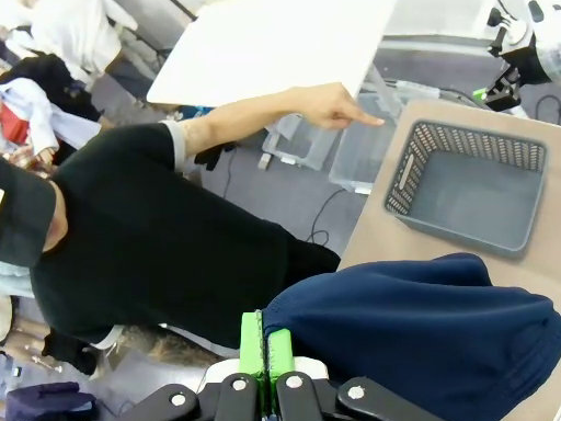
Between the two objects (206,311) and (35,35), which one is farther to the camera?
(35,35)

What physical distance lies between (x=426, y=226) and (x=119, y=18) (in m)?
2.949

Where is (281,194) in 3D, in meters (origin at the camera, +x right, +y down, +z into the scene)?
(0.003, -0.095, 2.353)

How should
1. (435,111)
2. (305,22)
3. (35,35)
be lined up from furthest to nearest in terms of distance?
(35,35), (305,22), (435,111)

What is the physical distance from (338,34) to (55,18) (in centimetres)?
226.1

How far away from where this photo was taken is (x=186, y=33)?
1883 millimetres

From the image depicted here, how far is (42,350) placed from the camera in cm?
258.2

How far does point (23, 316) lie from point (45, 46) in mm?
2067

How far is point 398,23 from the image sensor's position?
208.6 centimetres

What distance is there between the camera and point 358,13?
47.97 inches

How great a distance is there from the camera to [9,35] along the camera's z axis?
2.299m

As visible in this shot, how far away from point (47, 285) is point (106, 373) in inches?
99.17

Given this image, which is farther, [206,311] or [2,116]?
[2,116]

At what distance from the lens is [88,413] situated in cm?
252.4

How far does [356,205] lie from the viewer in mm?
2033

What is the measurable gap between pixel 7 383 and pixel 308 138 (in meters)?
4.782

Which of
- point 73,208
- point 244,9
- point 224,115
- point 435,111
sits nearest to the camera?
point 73,208

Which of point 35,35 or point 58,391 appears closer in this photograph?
point 35,35

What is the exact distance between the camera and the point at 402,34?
2.159m

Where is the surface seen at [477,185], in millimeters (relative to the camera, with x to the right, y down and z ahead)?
(435, -58, 807)

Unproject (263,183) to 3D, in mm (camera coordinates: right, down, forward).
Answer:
(-106, -168, 2468)

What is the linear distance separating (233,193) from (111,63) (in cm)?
153.3

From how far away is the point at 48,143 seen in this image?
68.36 inches
